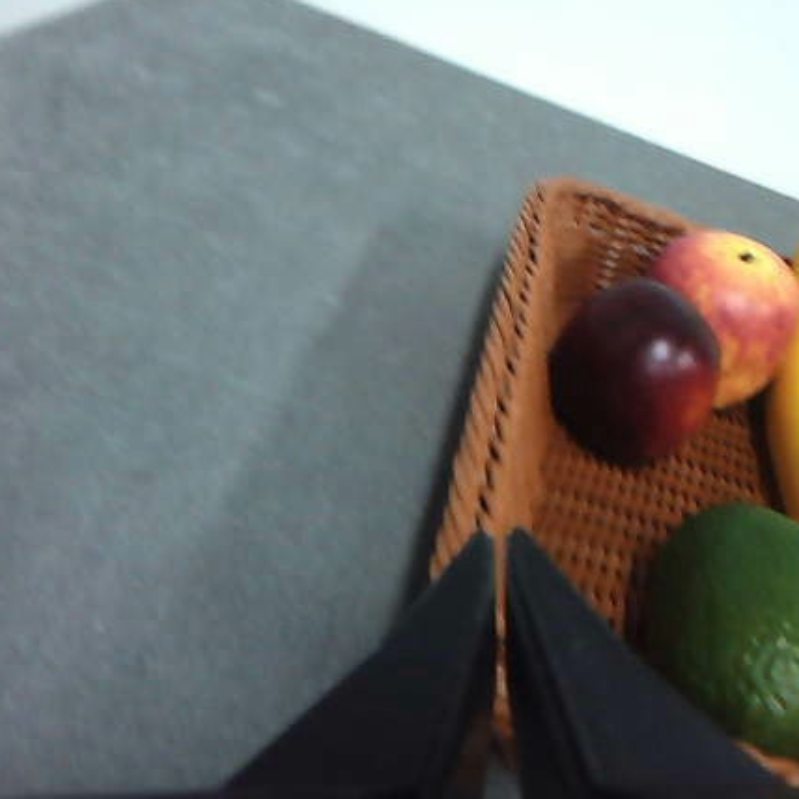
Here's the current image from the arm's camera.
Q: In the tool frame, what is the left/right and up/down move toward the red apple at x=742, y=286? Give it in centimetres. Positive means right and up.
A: [9.5, -2.3]
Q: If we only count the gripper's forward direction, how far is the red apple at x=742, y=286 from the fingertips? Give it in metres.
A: 0.221
